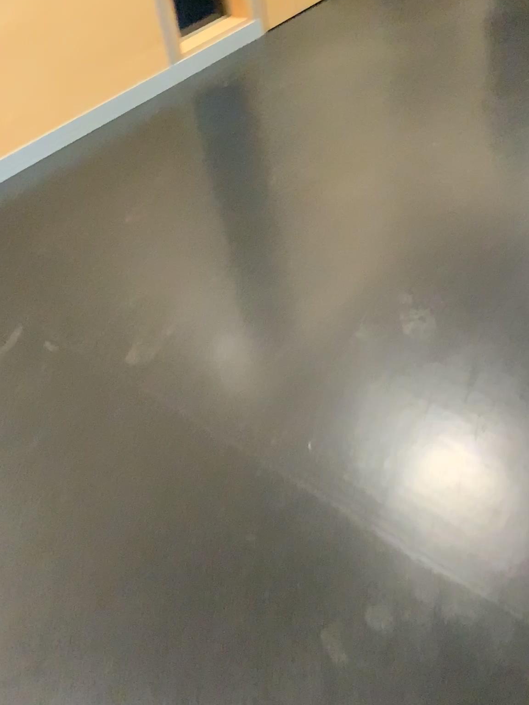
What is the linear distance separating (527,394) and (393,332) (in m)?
0.38

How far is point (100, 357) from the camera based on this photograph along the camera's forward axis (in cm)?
197

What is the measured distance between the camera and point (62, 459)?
172 cm

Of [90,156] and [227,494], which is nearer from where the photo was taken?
[227,494]

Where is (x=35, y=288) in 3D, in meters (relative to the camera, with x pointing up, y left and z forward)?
(0.20, 0.70, 2.25)

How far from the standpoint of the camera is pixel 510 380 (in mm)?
1701

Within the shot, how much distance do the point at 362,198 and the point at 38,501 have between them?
1.36 meters

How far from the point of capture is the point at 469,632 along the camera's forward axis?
1.29m

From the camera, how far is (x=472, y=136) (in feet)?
8.37

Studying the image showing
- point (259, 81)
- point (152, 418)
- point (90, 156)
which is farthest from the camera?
point (259, 81)

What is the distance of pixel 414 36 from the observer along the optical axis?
3282 millimetres

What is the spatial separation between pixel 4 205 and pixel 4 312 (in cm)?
67

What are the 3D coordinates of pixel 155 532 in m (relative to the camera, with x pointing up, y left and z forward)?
(-0.38, 0.23, 1.54)

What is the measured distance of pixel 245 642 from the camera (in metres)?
1.34

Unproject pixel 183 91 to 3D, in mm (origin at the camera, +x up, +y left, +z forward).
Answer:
(1138, 353, 3187)

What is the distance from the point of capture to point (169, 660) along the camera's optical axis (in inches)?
52.6

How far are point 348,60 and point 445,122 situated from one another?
2.42 ft

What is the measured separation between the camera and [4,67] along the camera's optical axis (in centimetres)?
261

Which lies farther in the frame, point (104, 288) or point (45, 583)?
point (104, 288)

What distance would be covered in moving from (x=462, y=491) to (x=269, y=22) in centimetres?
272

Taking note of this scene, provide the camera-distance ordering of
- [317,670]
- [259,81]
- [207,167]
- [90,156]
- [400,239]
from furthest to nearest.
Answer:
[259,81], [90,156], [207,167], [400,239], [317,670]

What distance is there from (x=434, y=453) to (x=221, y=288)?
0.83 m
